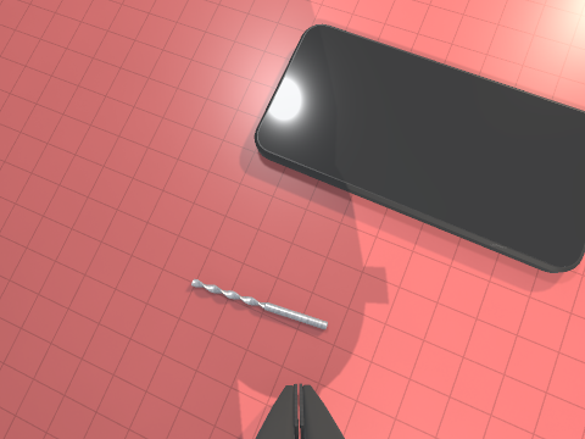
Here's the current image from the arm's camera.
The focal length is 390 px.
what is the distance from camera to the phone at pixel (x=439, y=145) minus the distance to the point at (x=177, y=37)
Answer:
Approximately -3.2 centimetres
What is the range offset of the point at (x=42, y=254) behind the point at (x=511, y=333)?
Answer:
Approximately 2.5 centimetres
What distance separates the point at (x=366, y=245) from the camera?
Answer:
Approximately 17.4 centimetres
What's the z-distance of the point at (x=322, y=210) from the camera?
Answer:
Approximately 17.9 centimetres
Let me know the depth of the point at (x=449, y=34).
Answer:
Approximately 19.1 centimetres
